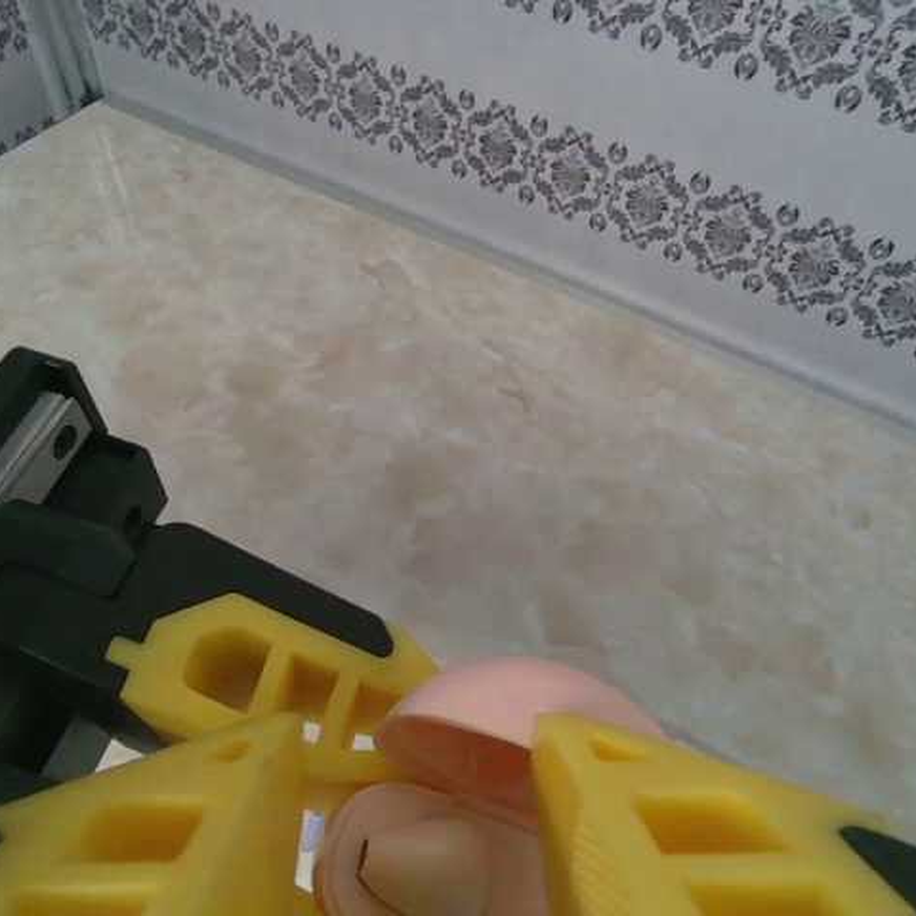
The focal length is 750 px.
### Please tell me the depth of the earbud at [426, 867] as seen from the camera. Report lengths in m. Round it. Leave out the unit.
0.10

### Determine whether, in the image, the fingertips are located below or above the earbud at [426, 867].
above

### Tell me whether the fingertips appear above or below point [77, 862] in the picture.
above

